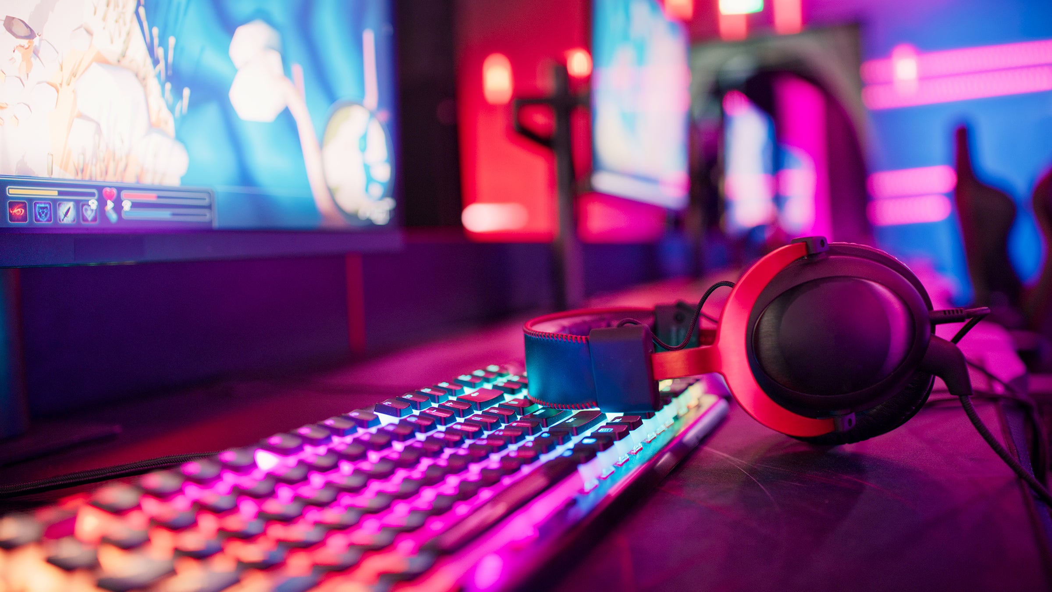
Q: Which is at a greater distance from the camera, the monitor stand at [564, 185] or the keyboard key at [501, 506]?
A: monitor stand
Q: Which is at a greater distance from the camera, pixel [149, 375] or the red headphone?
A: pixel [149, 375]
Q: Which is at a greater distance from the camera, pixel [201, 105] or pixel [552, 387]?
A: pixel [201, 105]
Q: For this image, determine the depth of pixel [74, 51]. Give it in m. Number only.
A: 0.393
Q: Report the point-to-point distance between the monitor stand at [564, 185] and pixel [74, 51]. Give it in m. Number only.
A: 0.593
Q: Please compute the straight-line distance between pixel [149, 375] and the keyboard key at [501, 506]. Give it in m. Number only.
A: 0.393
